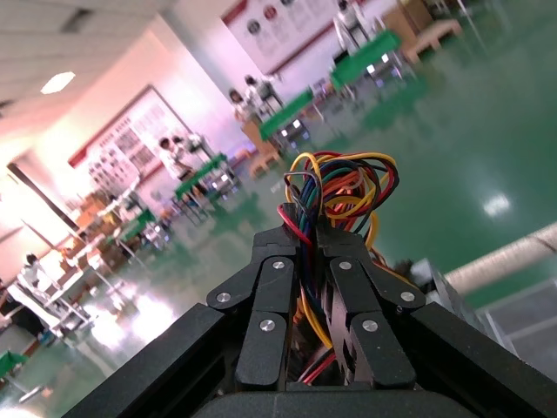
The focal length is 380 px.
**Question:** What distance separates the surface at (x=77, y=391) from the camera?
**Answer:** around 3236mm

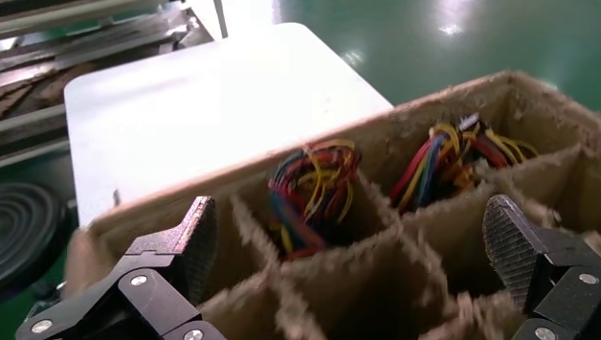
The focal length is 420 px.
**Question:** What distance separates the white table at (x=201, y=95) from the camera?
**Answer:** around 894mm

